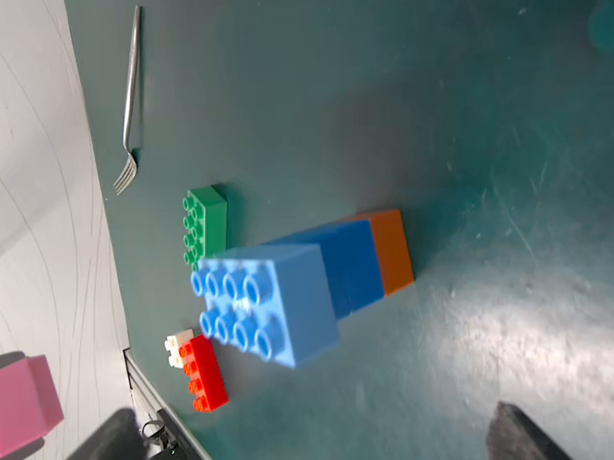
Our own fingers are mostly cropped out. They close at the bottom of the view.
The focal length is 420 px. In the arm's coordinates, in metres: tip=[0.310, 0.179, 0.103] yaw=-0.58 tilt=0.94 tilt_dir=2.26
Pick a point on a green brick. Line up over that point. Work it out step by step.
Green brick: at (205, 208)
Spot straight below the gripper: (516, 310)
Gap right in the picture ≈ -0.228 m
Gap up in the picture ≈ -0.008 m (measured parallel to the ground, though from here the point appears above the landing spot)
Picture right, in the arm's axes = (cos(yaw), sin(yaw)) = (cos(-0.58), sin(-0.58)) = (0.836, -0.548)
Picture up, in the arm's axes = (-sin(yaw), cos(yaw)) = (0.548, 0.836)
Move = gap right × picture right + gap up × picture up = -0.228 × (0.836, -0.548) + (-0.008) × (0.548, 0.836) = (-0.195, 0.118) m
Target = tip + move = (0.310, 0.179) + (-0.195, 0.118) = (0.115, 0.297) m
Length of the move = √((-0.195)² + 0.118²) = 0.228 m
Lined up already (within 0.02 m)? 0.228 ≥ 0.02, so no
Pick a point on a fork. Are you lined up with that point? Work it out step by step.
Fork: at (135, 56)
Spot straight below the gripper: (516, 310)
Gap right in the picture ≈ -0.410 m
Gap up in the picture ≈ 0.106 m
Picture right, in the arm's axes = (cos(yaw), sin(yaw)) = (cos(-0.58), sin(-0.58)) = (0.836, -0.548)
Picture up, in the arm's axes = (-sin(yaw), cos(yaw)) = (0.548, 0.836)
Move = gap right × picture right + gap up × picture up = -0.410 × (0.836, -0.548) + 0.106 × (0.548, 0.836) = (-0.285, 0.313) m
Target = tip + move = (0.310, 0.179) + (-0.285, 0.313) = (0.025, 0.492) m
Length of the move = √((-0.285)² + 0.313²) = 0.423 m
Lined up (within 0.02 m)? 0.423 ≥ 0.02, so no
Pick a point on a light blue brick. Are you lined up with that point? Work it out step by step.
Light blue brick: at (264, 286)
Spot straight below the gripper: (516, 310)
Gap right in the picture ≈ -0.041 m
Gap up in the picture ≈ 0.016 m
Picture right, in the arm's axes = (cos(yaw), sin(yaw)) = (cos(-0.58), sin(-0.58)) = (0.836, -0.548)
Picture up, in the arm's axes = (-sin(yaw), cos(yaw)) = (0.548, 0.836)
Move = gap right × picture right + gap up × picture up = -0.041 × (0.836, -0.548) + 0.016 × (0.548, 0.836) = (-0.026, 0.036) m
Target = tip + move = (0.310, 0.179) + (-0.026, 0.036) = (0.284, 0.215) m
Length of the move = √((-0.026)² + 0.036²) = 0.044 m
Lined up (within 0.02 m)? 0.044 ≥ 0.02, so no
